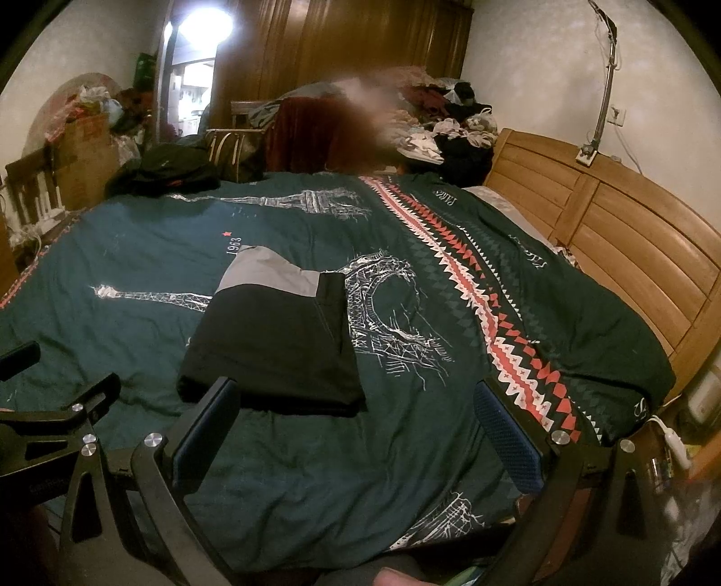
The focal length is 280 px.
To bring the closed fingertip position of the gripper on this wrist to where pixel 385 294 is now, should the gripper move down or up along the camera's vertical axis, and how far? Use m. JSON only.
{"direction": "up", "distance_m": 0.051}

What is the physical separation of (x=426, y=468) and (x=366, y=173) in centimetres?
134.4

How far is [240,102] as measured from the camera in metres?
1.375

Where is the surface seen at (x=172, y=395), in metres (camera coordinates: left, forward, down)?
(0.255, 0.301, 0.127)

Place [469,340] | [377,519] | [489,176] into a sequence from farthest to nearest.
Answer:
1. [489,176]
2. [469,340]
3. [377,519]

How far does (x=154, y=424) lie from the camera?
261 mm

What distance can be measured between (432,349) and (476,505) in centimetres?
26.5

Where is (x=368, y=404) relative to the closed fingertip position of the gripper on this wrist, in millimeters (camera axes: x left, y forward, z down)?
(-12, 227, 101)

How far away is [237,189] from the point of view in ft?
2.990

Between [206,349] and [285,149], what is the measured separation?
130.5 centimetres

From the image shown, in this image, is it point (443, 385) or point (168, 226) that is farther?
point (168, 226)

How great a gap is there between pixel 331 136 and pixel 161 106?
158.6cm

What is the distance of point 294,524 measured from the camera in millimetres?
217

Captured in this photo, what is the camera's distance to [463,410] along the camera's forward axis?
13.85 inches

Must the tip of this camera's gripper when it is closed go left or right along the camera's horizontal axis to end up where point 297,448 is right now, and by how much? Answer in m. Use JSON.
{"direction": "left", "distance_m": 0.074}

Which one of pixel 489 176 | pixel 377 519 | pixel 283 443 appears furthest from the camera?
pixel 489 176

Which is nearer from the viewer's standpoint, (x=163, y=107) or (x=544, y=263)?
(x=544, y=263)

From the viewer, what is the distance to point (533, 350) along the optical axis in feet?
1.476

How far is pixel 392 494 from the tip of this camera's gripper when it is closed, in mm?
226

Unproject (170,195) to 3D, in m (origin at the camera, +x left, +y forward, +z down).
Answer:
(0.694, 0.795, -0.395)

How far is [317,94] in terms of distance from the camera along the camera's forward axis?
1.201m

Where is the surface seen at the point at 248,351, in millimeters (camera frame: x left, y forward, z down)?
(150, 354, 68)

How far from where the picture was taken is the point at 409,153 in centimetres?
129.3

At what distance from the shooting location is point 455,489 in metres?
0.264

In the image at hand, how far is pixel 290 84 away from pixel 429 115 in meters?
0.955

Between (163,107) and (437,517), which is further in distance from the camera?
(163,107)

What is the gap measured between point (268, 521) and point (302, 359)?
0.719ft
